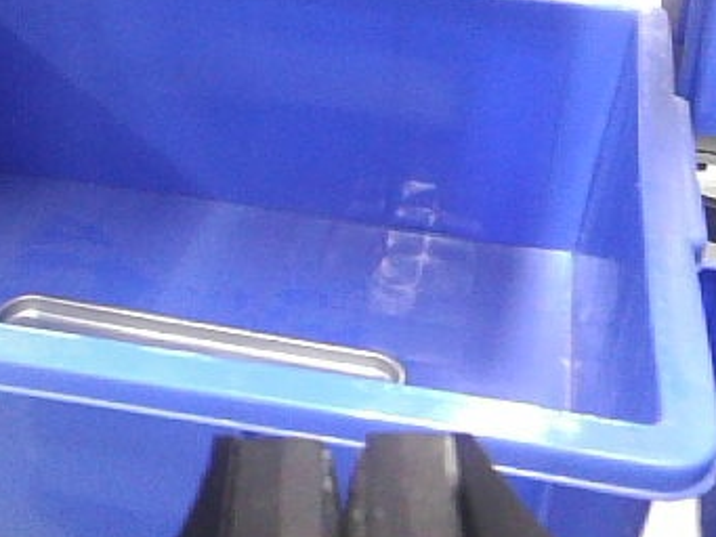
The surface at [502, 164] appears at a camera distance of 25.1 in.
In the real scene, the surface at [406, 250] and the surface at [490, 194] are separated by 2.5 in, point to point.
Between the surface at [549, 265] and the surface at [679, 210], the one more in the foreground is the surface at [679, 210].
The camera sees the surface at [546, 13] at a depth of 22.8 in.
